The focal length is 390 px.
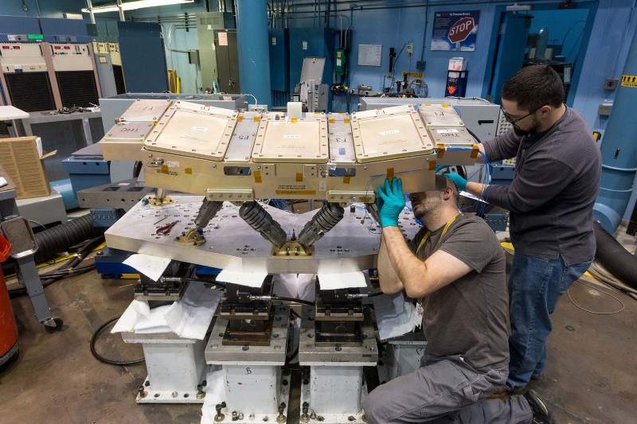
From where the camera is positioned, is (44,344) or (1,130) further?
(1,130)

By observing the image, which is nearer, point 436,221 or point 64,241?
point 436,221

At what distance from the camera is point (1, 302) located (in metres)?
2.10

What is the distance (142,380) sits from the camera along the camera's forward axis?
7.16 feet

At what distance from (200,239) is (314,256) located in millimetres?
521

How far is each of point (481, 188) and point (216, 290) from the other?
4.63ft

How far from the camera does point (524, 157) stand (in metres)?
1.79

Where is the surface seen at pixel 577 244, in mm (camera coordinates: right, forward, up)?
(1171, 1772, -147)

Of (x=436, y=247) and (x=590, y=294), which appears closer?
(x=436, y=247)

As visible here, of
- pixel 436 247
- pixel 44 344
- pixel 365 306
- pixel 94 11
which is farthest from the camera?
pixel 94 11

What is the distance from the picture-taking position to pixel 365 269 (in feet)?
5.54

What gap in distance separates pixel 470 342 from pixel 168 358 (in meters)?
1.41

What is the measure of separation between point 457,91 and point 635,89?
206 cm

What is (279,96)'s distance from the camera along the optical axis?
7.05 meters

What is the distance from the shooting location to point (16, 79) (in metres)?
4.07

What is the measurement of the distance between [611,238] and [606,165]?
70cm

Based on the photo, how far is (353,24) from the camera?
6.05 m

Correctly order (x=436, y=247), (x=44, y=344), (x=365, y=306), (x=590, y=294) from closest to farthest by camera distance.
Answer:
1. (x=436, y=247)
2. (x=365, y=306)
3. (x=44, y=344)
4. (x=590, y=294)

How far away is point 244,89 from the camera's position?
150 inches

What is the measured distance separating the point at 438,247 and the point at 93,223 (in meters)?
2.12

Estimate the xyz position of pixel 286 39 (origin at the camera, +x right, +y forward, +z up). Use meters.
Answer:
(-0.52, 6.32, 2.78)

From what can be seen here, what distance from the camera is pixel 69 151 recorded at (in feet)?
15.3

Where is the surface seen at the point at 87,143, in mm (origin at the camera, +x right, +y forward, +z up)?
(-2514, 4266, 744)
